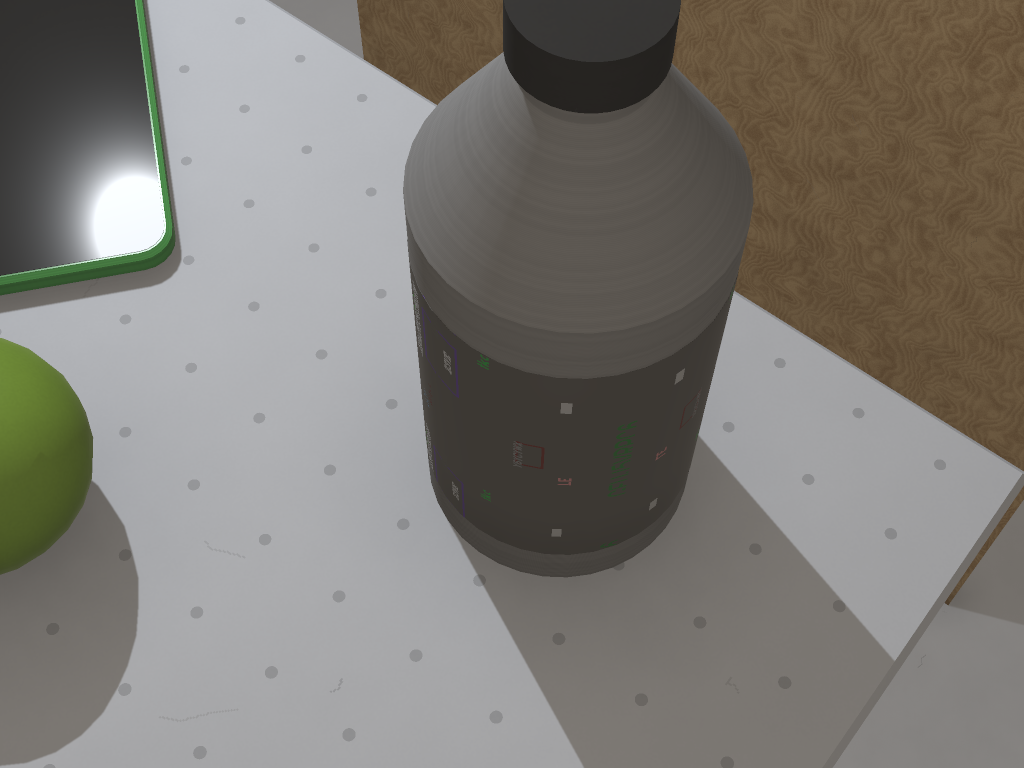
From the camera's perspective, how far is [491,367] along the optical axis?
303 mm

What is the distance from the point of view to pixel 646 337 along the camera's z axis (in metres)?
0.29

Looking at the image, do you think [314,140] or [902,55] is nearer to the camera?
[314,140]

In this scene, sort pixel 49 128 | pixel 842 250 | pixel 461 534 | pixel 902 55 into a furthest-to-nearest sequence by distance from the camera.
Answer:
1. pixel 842 250
2. pixel 902 55
3. pixel 49 128
4. pixel 461 534

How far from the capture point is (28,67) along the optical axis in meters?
0.46

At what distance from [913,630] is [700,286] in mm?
141

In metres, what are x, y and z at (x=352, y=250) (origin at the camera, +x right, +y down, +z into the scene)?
(-0.046, -0.039, 0.437)

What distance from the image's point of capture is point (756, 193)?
1.00m

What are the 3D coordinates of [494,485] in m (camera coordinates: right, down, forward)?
(-0.004, 0.024, 0.350)

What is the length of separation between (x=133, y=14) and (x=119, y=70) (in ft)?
0.07

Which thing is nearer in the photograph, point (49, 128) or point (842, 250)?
point (49, 128)

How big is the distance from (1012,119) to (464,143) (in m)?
0.61

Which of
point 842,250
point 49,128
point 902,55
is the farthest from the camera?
point 842,250

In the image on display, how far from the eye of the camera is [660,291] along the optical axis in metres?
0.28

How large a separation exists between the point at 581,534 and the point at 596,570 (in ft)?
0.09

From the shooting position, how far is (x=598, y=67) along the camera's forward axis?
0.812 feet

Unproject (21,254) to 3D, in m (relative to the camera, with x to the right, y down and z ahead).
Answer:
(-0.139, -0.037, 0.426)

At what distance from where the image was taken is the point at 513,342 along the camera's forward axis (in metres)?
0.29

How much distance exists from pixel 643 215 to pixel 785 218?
2.465 feet

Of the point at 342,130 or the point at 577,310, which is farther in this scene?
the point at 342,130

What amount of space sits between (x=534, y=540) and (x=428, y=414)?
42 mm

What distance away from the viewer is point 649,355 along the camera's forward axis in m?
0.29

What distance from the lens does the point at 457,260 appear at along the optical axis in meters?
0.28
